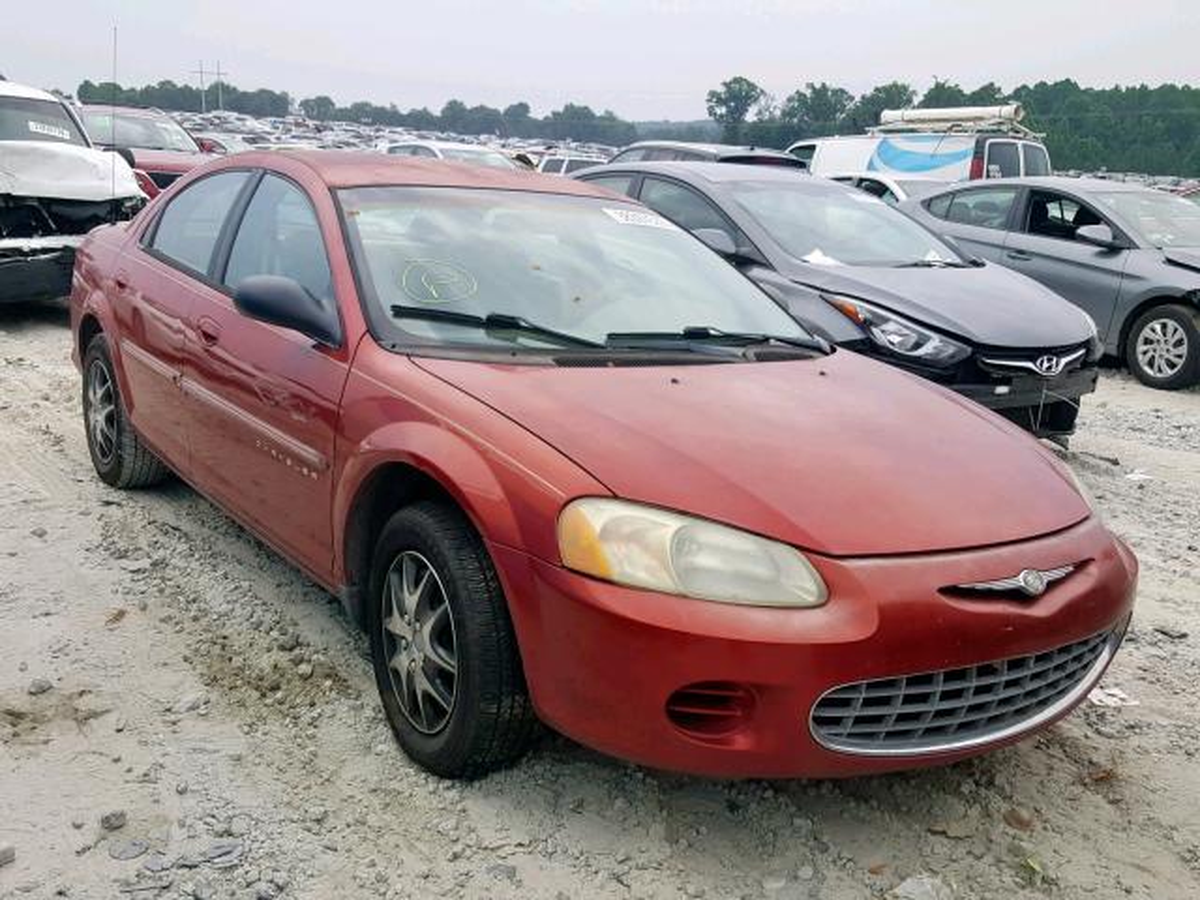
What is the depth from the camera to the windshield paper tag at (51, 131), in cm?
969.5
